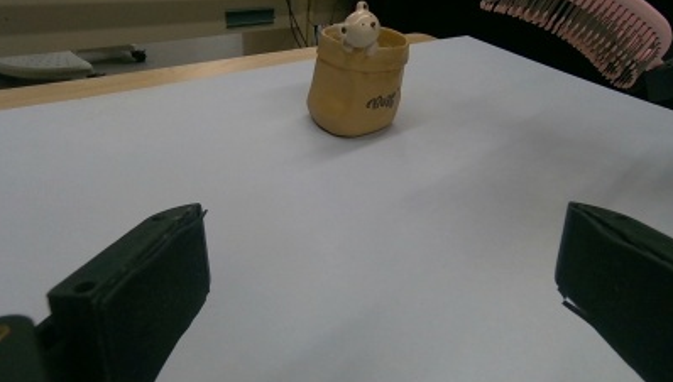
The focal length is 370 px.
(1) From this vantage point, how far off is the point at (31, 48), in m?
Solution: 1.116 metres
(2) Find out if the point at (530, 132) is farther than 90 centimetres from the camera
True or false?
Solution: false
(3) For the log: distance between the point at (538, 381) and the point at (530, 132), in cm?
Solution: 27.6 centimetres
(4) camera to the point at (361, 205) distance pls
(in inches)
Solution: 10.1 inches
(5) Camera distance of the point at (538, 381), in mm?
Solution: 167 millimetres
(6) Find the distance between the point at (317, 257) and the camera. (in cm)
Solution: 21.4 centimetres
